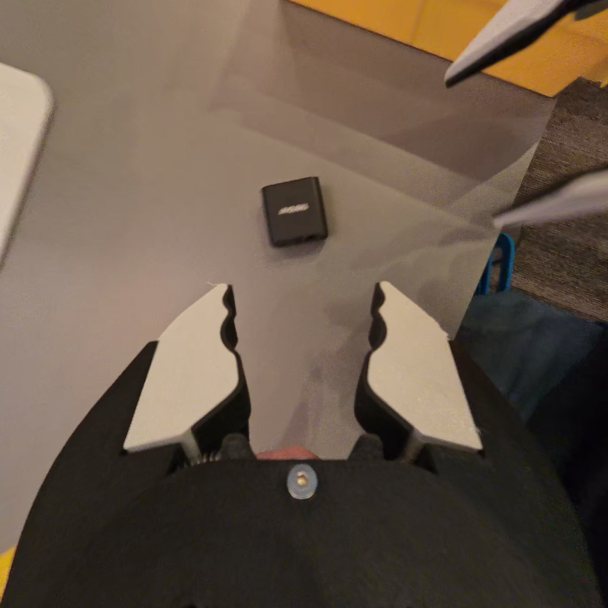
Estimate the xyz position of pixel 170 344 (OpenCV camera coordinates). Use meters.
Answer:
(-0.045, 0.014, 0.087)

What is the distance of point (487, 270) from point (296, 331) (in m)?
0.572

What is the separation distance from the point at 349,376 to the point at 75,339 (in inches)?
10.99

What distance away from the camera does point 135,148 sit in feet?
0.831

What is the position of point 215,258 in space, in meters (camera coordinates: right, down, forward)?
(-0.086, -0.045, 0.249)

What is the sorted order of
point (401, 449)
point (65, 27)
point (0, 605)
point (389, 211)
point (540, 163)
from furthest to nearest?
1. point (540, 163)
2. point (65, 27)
3. point (389, 211)
4. point (401, 449)
5. point (0, 605)

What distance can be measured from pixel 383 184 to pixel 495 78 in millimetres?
132

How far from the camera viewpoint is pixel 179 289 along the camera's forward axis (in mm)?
252

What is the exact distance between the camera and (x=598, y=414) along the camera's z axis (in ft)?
0.727

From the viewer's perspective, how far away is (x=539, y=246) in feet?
2.888

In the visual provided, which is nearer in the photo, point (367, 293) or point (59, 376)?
point (367, 293)

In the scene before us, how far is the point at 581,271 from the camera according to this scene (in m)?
0.869

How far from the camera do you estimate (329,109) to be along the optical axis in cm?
23.8

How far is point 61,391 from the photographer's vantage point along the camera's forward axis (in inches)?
10.35

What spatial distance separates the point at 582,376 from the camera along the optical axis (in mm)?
240

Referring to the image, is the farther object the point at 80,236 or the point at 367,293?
the point at 80,236

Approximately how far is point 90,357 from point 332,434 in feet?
0.836

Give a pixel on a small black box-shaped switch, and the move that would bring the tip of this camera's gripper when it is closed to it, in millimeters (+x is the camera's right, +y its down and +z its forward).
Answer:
(294, 210), offset (-9, -70, 78)
